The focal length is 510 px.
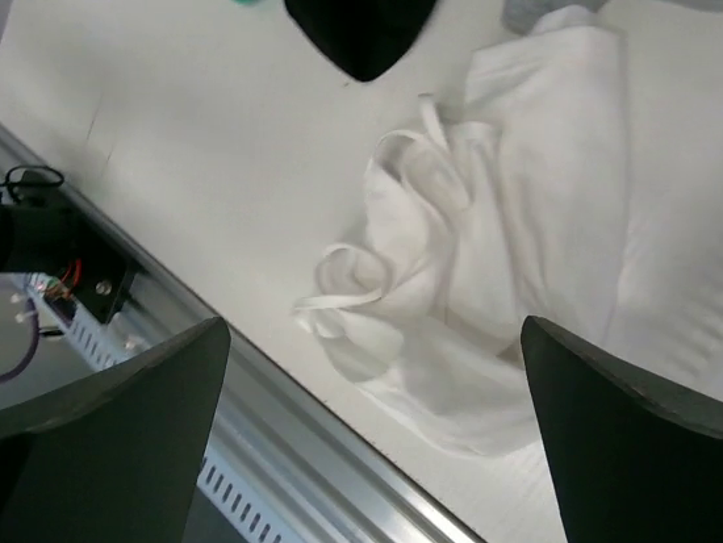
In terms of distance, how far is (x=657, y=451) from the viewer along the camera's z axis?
7.8 centimetres

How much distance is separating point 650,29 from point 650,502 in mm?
268

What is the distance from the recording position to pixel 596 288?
0.896 feet

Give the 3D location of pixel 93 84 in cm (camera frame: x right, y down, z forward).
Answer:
(-26.0, -18.2, 50.4)

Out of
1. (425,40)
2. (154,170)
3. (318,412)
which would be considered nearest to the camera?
(425,40)

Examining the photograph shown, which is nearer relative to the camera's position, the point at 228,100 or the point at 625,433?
the point at 625,433

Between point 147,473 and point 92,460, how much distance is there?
0.84 inches

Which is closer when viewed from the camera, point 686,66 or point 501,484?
point 686,66

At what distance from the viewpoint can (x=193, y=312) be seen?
42.6 centimetres

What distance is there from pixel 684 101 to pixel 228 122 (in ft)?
1.035

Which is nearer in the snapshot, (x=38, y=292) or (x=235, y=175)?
(x=235, y=175)

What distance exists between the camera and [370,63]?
1.107 ft

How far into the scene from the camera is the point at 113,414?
0.090m

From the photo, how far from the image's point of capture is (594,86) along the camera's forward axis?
27.5 centimetres

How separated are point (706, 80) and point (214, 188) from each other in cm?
33.8

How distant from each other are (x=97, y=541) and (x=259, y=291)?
310mm

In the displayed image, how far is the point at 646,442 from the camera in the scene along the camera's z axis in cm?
8.1

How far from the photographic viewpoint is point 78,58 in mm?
518

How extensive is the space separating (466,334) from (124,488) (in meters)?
0.240

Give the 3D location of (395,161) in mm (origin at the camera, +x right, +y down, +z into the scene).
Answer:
(22, -72, 333)

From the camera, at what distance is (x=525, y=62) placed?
0.293 meters

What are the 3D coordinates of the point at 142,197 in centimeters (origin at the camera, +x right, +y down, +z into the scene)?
(-19.6, -6.6, 46.4)

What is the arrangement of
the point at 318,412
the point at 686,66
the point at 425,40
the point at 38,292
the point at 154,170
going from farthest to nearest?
the point at 38,292, the point at 154,170, the point at 318,412, the point at 425,40, the point at 686,66
